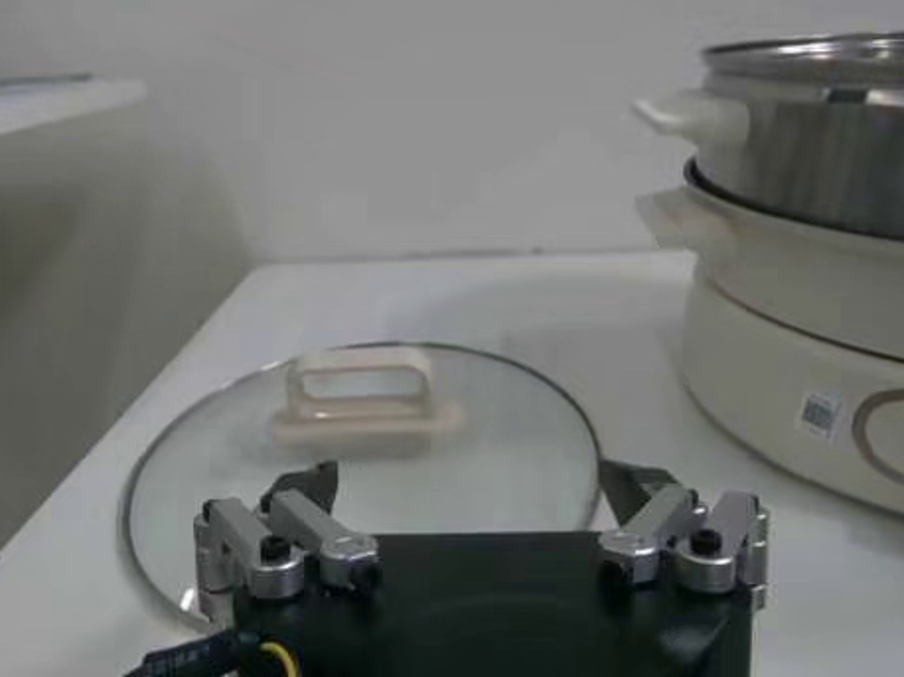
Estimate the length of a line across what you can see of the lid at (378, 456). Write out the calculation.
Real size ≈ 28.0 cm
Endpoints: (120, 518), (579, 409)
Size in pixels = √((579 − 120)² + (518 − 409)²) = 472 px
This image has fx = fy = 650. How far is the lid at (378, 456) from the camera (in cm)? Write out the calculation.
Distance from the camera = focal length × real size ÷ size in pixels = 650 × 28.0 ÷ 472 = 38.6 cm
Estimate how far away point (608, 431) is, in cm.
41.3
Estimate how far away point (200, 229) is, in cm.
73.7
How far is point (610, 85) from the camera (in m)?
0.655
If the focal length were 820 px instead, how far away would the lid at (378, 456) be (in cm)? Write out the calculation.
Distance from the camera = focal length × real size ÷ size in pixels = 820 × 28.0 ÷ 472 = 48.6 cm
